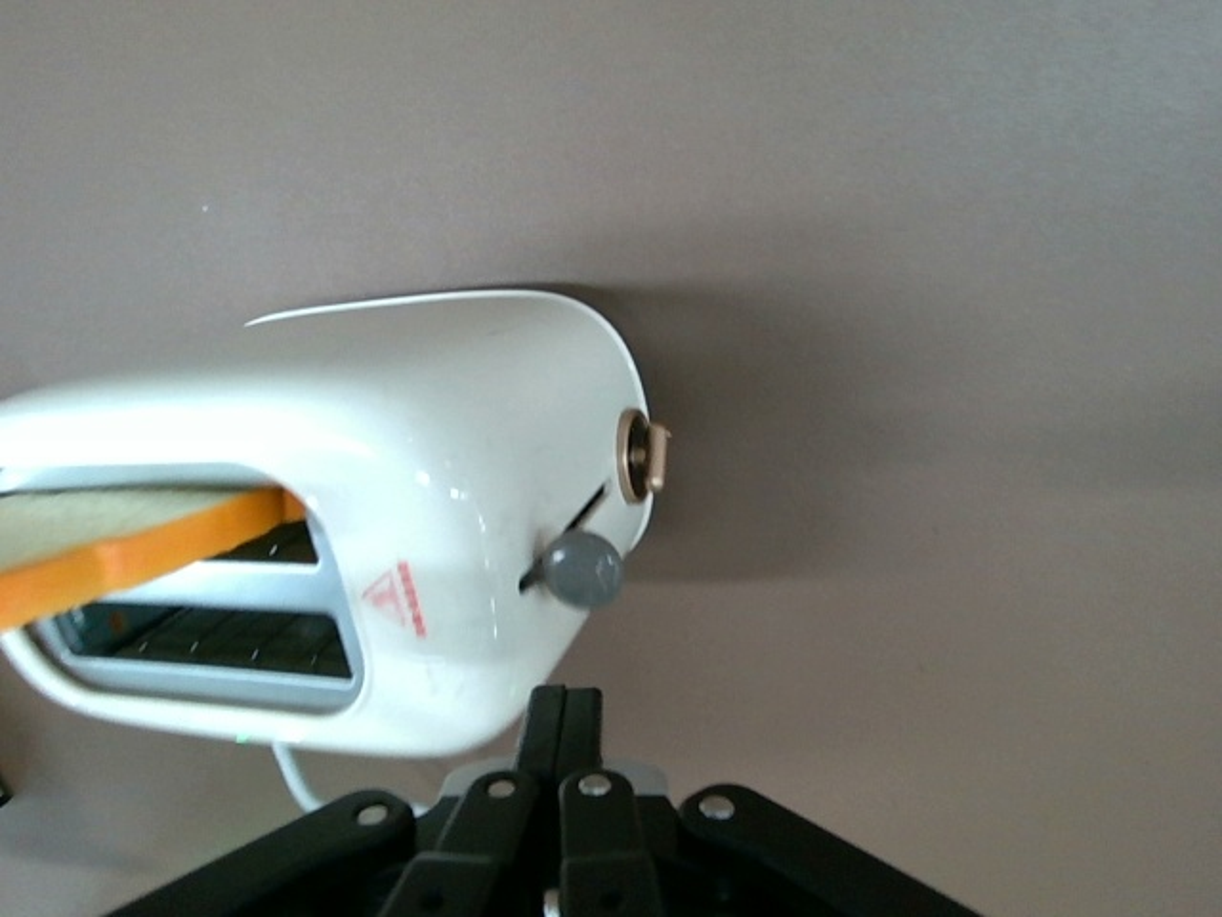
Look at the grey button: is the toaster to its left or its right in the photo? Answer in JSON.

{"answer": "left"}

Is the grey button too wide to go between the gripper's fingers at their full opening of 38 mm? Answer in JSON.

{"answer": false}

